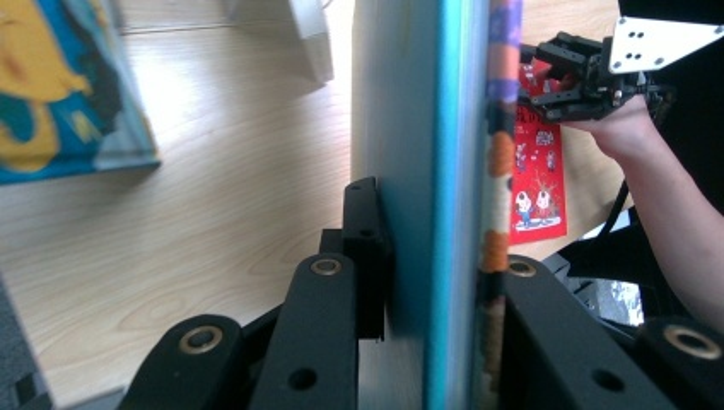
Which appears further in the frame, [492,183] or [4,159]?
[4,159]

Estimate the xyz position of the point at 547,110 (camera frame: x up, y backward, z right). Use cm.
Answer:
(10.2, -39.5, 19.8)

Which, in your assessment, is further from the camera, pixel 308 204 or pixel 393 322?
pixel 308 204

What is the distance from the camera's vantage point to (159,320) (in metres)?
0.276

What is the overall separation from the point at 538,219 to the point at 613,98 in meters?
0.168

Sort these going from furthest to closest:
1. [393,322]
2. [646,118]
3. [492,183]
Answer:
[646,118] > [393,322] > [492,183]

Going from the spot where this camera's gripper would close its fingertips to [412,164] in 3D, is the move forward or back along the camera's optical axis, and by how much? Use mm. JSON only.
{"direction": "back", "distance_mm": 45}

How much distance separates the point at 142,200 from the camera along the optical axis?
27.1 centimetres

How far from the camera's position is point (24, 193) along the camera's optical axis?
0.239 metres

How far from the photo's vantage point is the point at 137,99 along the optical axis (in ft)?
0.865

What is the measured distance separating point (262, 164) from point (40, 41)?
158 mm

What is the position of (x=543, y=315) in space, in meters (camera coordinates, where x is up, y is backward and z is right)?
(-0.019, -0.062, 0.031)

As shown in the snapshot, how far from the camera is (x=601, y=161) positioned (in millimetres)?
548

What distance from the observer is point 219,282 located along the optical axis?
0.295 m

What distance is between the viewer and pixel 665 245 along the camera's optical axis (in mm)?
441

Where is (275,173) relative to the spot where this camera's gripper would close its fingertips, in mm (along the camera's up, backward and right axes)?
(29, -206, -84)

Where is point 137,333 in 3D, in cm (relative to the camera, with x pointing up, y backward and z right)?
(-9.4, -26.9, -16.4)

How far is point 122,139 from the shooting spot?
0.229 m

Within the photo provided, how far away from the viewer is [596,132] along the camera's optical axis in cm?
42.0

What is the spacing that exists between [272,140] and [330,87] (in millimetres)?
76

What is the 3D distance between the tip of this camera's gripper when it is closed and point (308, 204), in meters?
0.227

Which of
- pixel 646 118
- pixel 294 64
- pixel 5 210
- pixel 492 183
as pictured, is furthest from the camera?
pixel 646 118

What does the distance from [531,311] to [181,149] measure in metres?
0.283

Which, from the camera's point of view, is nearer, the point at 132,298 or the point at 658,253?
the point at 132,298

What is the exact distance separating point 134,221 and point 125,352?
3.74 inches

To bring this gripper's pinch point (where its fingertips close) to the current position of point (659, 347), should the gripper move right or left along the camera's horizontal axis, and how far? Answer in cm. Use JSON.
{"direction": "right", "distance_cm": 3.6}

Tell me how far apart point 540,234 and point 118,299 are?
45.8 centimetres
